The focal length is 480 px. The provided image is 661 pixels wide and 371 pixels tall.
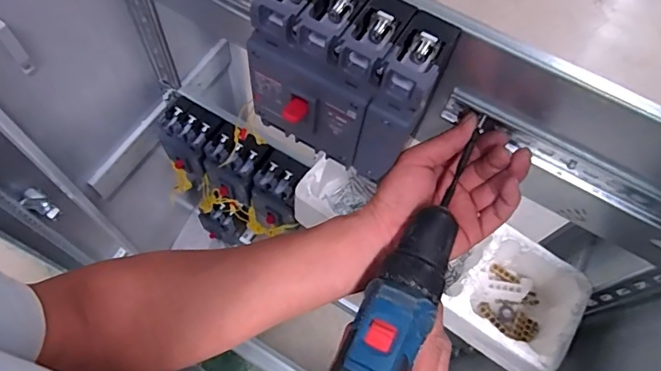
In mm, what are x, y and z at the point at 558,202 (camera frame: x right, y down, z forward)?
(210, 15, 442)

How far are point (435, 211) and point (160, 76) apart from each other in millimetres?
514

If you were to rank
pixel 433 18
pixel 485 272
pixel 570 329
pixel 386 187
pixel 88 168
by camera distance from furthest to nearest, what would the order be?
pixel 88 168
pixel 485 272
pixel 570 329
pixel 386 187
pixel 433 18

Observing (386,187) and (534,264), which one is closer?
(386,187)

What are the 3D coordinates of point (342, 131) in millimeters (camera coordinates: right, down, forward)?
(10, -45, 394)

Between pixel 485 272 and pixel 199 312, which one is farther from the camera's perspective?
pixel 485 272

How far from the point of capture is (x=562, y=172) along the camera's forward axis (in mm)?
409

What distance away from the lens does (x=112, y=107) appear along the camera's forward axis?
0.714m

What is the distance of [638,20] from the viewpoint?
2.070 meters

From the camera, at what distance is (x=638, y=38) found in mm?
2040

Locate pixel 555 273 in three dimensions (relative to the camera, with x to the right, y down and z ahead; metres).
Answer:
(0.257, 0.101, 0.551)

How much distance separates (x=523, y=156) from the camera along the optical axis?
1.220 feet

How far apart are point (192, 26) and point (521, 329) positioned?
0.649 meters

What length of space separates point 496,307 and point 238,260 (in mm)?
363

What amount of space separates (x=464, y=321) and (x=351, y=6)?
0.352 meters

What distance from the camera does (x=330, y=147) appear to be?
0.429m

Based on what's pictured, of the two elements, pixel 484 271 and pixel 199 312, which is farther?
pixel 484 271

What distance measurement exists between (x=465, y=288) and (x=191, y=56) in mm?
556

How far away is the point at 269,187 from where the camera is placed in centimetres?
66.8

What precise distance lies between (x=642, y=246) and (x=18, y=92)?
25.71 inches

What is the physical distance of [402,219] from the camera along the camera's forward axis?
37.8 cm

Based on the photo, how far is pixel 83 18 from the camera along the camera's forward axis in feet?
1.951

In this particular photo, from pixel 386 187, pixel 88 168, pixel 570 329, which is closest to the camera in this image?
pixel 386 187
